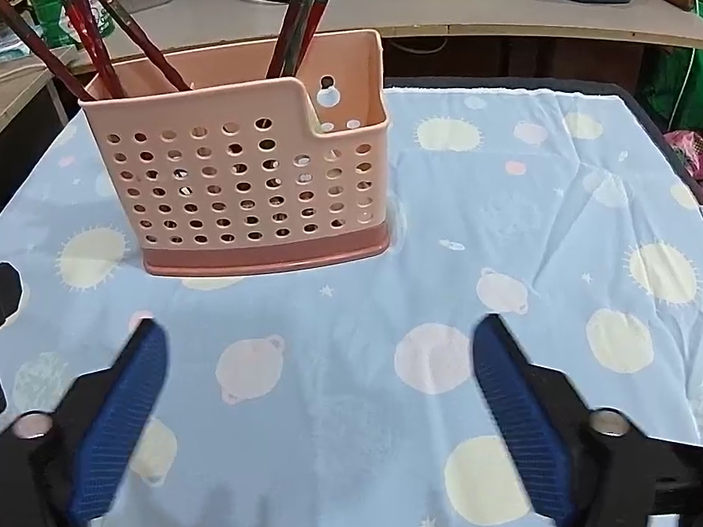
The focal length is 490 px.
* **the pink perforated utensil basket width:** 0.178 meters
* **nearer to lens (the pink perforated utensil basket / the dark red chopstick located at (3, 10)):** the dark red chopstick
